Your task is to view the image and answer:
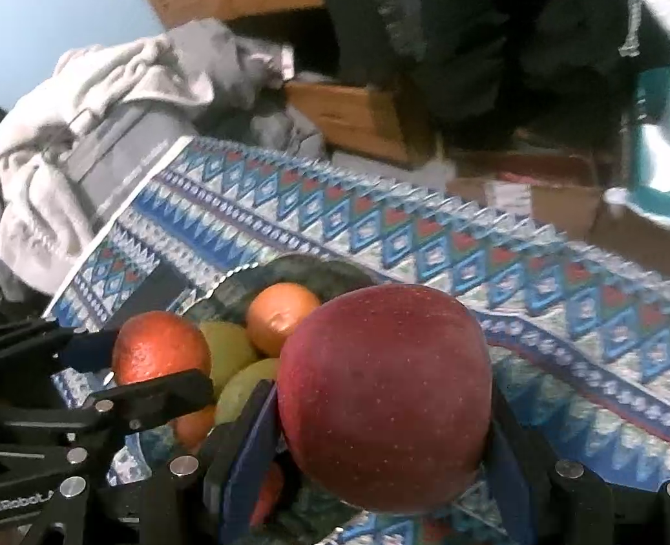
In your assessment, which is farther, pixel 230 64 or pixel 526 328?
pixel 230 64

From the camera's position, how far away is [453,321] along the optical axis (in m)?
0.098

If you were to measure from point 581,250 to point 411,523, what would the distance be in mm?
233

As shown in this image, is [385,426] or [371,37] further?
[371,37]

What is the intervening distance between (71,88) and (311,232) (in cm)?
48.5

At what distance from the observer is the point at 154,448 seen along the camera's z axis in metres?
0.287

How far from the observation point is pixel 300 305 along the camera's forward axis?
1.010 feet

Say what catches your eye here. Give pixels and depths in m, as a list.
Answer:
- bowl (297, 266): 0.337 m
- large red apple (385, 397): 0.086 m

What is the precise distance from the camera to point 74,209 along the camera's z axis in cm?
49.8

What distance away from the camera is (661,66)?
1.157 ft

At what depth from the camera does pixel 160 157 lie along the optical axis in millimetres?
590

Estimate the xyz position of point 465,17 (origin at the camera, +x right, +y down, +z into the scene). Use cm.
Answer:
(14.4, -30.4, 38.2)

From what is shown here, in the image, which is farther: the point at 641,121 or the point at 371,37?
the point at 371,37

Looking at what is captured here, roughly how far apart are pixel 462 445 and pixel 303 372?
0.044 metres

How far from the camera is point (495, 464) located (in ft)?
0.278

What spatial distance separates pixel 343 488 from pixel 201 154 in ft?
1.785

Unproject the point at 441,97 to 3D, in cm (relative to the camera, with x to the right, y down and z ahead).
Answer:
(13.9, -23.9, 49.2)

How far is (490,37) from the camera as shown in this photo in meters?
0.409
